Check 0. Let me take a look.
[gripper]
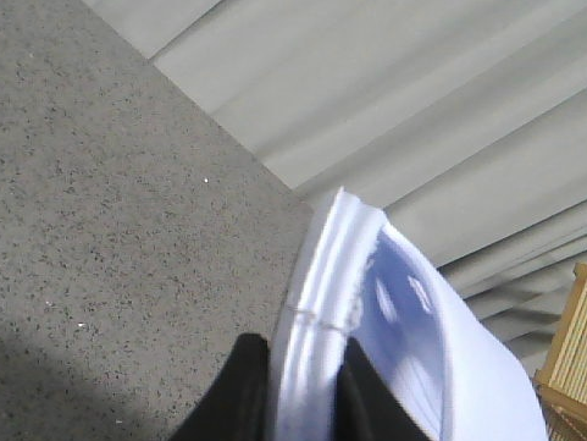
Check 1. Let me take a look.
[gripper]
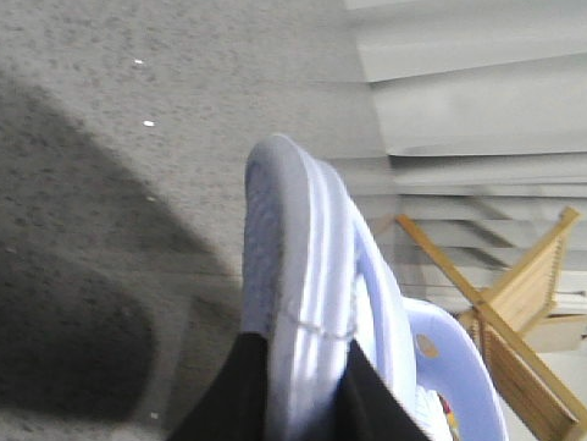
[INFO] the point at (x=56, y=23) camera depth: 22 cm
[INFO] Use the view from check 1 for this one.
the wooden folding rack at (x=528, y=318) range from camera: 122 cm
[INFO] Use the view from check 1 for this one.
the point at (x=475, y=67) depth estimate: 74 cm
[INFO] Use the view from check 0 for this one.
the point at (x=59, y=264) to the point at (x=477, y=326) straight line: 29 cm
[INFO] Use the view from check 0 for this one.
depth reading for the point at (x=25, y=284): 35 cm
